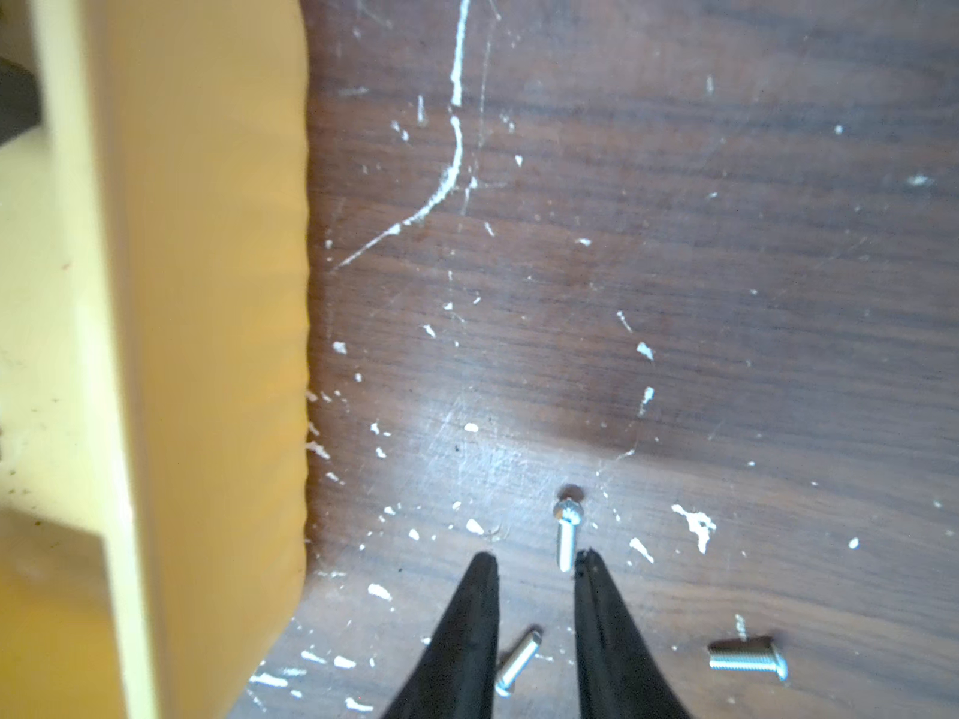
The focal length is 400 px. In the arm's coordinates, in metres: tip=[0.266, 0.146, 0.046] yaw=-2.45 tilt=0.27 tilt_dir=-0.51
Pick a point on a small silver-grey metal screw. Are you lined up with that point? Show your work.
Small silver-grey metal screw: pixel (567, 513)
Where the gripper would land: (543, 489)
Gap right in the image ~ 0.008 m
Gap up in the image ~ -0.006 m
Image right, in the arm's axes = (cos(yaw), sin(yaw)) = (cos(-2.45), sin(-2.45)) = (-0.770, -0.638)
Image up, in the arm's axes = (-sin(yaw), cos(yaw)) = (0.638, -0.770)
Move = gap right * image right + gap up * image up = 0.008 * (-0.770, -0.638) + (-0.006) * (0.638, -0.770) = (-0.010, 0.000) m
Target = tip + move = (0.266, 0.146) + (-0.010, 0.000) = (0.256, 0.146) m
Distance to move = sqrt((-0.010)**2 + 0.000**2) = 0.010 m
Lined up (within 0.02 m)? 0.010 < 0.02, so yes
